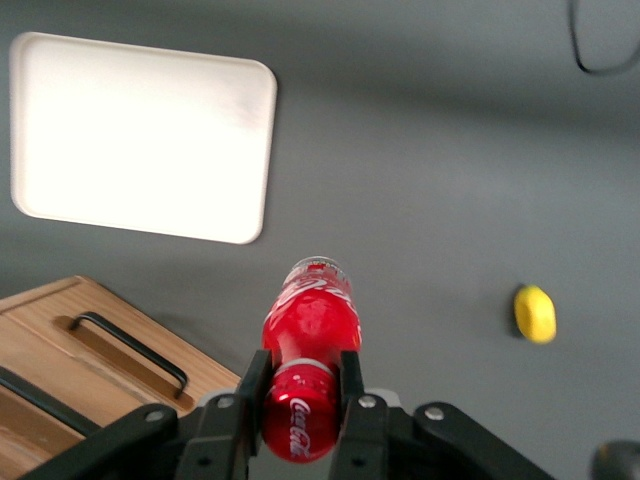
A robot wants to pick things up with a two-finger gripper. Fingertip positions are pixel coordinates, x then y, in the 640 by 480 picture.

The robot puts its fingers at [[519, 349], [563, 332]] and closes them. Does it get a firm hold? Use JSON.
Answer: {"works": false, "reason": "slips"}

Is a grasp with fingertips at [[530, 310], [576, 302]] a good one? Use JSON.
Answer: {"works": false, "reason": "finger_hits_object"}

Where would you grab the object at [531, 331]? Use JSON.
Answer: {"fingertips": [[506, 314], [559, 309]]}

